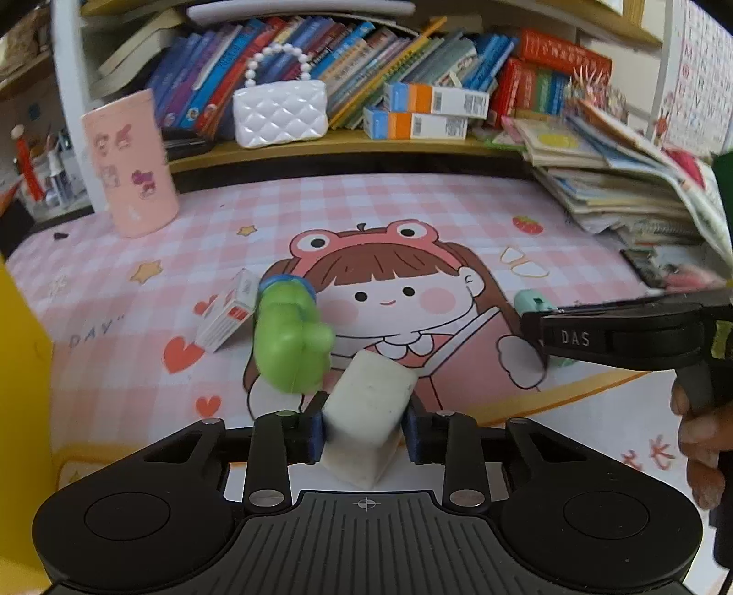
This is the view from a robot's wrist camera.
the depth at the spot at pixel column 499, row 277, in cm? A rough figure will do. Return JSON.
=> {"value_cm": 28}
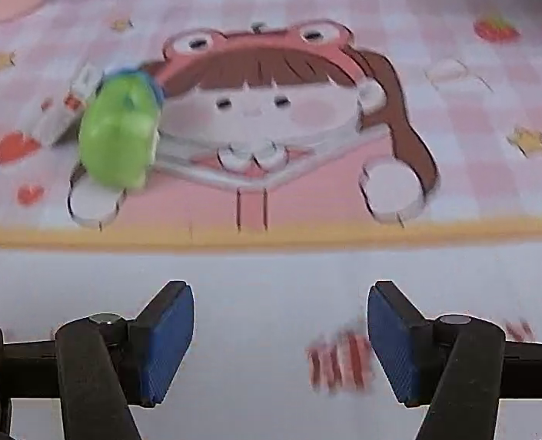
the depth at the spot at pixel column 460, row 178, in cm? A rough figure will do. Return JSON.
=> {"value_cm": 30}
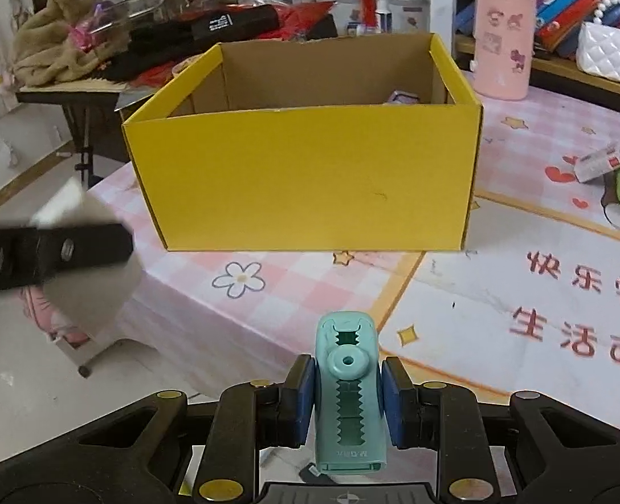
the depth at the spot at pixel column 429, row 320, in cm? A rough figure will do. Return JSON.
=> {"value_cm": 26}
